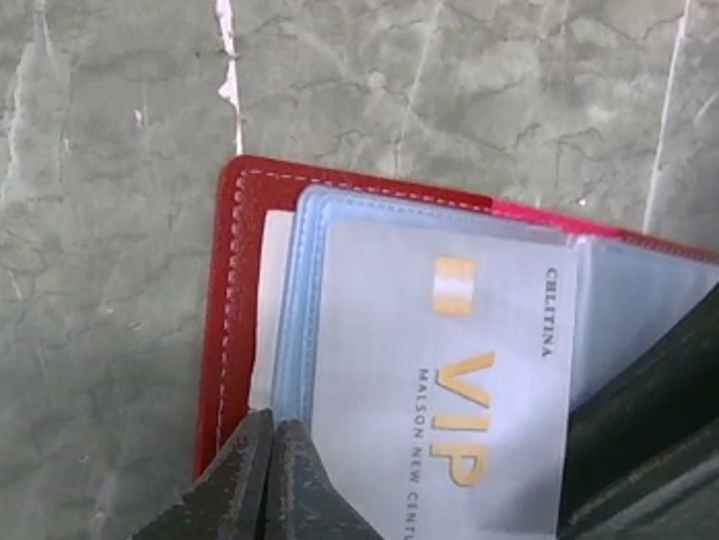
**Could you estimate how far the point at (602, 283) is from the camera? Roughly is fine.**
8 in

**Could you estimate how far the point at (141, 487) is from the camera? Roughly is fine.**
6 in

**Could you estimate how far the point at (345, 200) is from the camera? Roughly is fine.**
6 in

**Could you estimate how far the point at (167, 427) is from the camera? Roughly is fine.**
6 in

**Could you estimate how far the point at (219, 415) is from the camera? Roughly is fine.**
6 in

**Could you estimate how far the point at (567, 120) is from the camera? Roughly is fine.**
8 in

